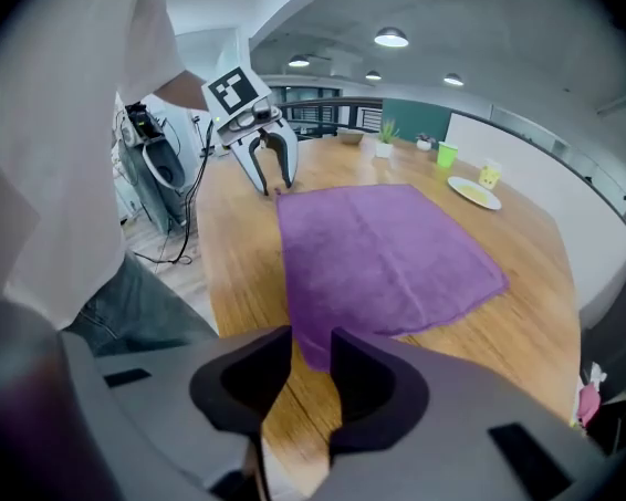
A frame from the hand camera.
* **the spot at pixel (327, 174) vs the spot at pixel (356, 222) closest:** The spot at pixel (356, 222)
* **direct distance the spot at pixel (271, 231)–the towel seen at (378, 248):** 14.8 centimeters
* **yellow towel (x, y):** Not in the image
